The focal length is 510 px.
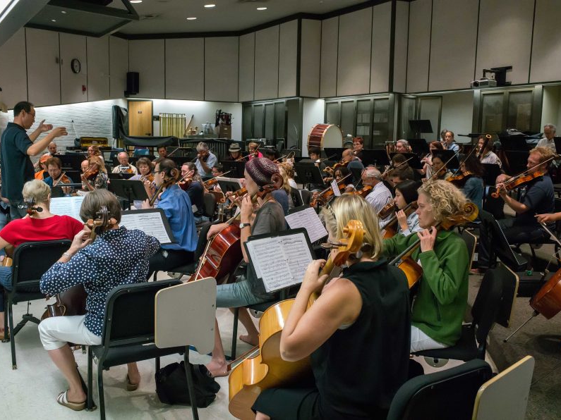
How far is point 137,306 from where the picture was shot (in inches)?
96.2

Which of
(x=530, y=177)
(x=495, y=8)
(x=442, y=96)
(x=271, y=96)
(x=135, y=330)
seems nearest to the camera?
(x=135, y=330)

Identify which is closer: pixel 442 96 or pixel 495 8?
pixel 495 8

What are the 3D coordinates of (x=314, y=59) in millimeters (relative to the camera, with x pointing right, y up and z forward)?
(943, 4197, 14214)

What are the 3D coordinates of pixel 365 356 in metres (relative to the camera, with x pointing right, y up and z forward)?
(0.28, -0.48, 1.67)

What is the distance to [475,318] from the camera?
268 cm

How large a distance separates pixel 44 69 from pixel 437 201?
1249cm

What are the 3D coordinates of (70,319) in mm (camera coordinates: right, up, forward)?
(-1098, -573, 2651)

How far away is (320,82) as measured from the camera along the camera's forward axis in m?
14.4

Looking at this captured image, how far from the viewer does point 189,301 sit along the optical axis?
2435 millimetres

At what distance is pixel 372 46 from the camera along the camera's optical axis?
501 inches

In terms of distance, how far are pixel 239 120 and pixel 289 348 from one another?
15.7 metres

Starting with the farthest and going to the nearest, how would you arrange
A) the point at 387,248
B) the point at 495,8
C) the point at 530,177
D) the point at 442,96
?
the point at 442,96
the point at 495,8
the point at 530,177
the point at 387,248

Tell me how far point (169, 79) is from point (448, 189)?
14844 mm

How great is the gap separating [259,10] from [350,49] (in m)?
2.66

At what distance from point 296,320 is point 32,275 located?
2309 millimetres

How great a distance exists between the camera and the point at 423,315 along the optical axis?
8.36ft

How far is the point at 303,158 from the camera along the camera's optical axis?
39.9ft

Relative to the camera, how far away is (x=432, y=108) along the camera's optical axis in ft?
42.9

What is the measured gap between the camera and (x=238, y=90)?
54.1 feet

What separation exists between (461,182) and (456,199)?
10.6 feet

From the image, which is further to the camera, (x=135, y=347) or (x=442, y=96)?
(x=442, y=96)

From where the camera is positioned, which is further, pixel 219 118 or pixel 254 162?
pixel 219 118
